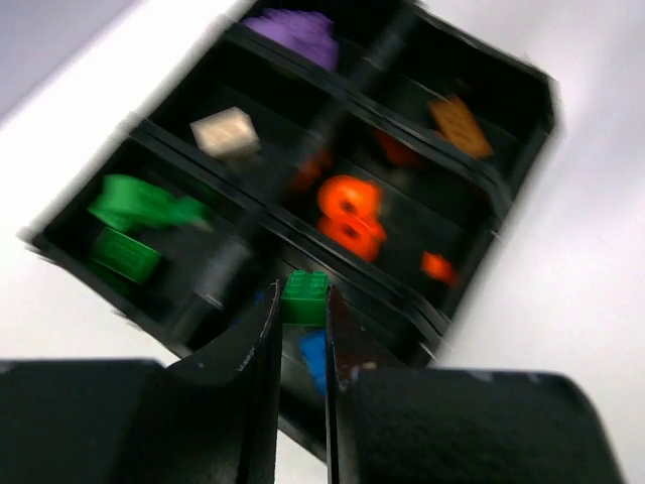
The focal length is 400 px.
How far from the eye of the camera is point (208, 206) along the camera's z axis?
369 mm

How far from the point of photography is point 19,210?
38.5cm

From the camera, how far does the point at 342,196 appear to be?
37.0cm

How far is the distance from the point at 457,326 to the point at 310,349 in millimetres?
135

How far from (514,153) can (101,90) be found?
0.45 meters

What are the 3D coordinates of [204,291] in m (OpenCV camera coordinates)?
(-0.083, 0.034, 0.279)

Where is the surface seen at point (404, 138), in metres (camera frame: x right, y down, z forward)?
(0.068, -0.087, 0.322)

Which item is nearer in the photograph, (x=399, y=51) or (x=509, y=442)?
(x=509, y=442)

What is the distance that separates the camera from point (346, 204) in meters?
0.37

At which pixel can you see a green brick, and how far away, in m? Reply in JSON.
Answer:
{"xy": [304, 296], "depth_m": 0.141}

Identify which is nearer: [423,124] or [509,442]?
[509,442]

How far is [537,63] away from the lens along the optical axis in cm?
43.9

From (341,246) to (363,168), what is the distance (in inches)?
5.01

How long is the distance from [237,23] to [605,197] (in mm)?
396

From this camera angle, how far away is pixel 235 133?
1.249 feet

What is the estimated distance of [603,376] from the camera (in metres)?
0.35

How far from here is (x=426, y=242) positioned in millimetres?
378
